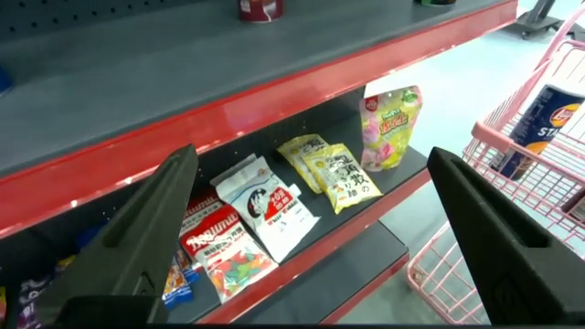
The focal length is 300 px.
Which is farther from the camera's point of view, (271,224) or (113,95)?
(271,224)

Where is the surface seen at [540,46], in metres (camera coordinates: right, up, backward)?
(2.137, 1.092, -2.520)

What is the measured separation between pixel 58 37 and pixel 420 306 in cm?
117.6

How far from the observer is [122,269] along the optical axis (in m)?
0.073

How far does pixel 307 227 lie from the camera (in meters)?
0.642

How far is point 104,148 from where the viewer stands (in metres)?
0.241

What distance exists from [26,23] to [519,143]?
83.7 cm

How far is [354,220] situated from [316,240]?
0.103 meters

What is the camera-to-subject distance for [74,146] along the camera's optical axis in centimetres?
23.6

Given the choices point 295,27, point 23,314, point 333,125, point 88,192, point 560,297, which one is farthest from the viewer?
point 333,125

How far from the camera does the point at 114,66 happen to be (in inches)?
13.25

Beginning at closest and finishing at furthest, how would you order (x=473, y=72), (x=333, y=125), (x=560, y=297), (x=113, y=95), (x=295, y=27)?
(x=560, y=297) → (x=113, y=95) → (x=295, y=27) → (x=333, y=125) → (x=473, y=72)

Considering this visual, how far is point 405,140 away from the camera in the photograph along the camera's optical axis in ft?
2.451

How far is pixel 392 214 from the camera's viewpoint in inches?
48.69

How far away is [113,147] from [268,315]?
2.627 feet

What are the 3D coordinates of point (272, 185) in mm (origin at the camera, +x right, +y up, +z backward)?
(-41, -28, -676)

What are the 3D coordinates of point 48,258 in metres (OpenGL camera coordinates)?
(-0.490, -0.171, -0.601)

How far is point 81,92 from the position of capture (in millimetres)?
298

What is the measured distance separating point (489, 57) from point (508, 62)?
0.480 ft

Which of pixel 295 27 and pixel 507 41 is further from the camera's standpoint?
pixel 507 41

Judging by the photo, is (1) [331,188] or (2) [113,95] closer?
(2) [113,95]

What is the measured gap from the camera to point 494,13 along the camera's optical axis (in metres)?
0.473

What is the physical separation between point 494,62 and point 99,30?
282.2 centimetres
